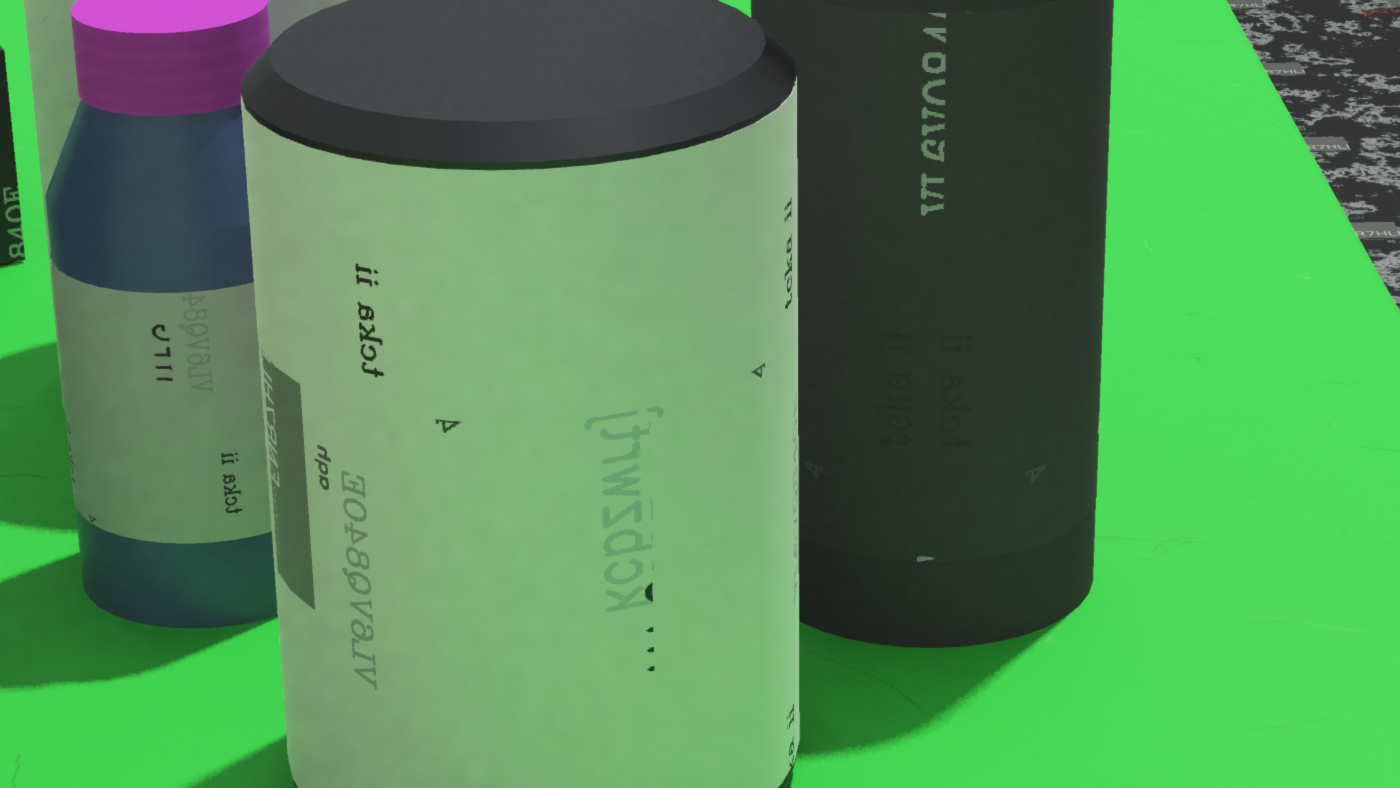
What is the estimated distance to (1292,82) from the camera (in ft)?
12.39

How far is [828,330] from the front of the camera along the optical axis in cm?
50.7

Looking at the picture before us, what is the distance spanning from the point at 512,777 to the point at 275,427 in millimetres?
57

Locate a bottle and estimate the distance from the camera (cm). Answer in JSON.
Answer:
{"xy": [163, 314], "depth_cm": 51.0}

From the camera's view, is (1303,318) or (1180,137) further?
(1180,137)

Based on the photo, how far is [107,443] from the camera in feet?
1.72

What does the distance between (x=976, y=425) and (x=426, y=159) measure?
125 mm

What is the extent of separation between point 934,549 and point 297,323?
0.404 feet

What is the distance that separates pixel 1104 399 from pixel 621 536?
196 mm

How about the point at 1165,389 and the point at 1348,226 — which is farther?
the point at 1348,226

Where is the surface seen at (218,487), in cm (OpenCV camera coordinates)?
(-7.5, 1.5, 52.2)

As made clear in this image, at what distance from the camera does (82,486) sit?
1.747 ft

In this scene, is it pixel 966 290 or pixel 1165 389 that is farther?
pixel 1165 389

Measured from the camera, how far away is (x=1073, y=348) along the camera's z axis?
0.51 metres

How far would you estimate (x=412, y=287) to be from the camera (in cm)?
42.2

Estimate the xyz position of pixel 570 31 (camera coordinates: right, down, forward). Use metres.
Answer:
(-0.017, -0.049, 0.450)

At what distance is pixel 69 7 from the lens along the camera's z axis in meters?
0.56

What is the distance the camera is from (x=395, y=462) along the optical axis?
43.3cm
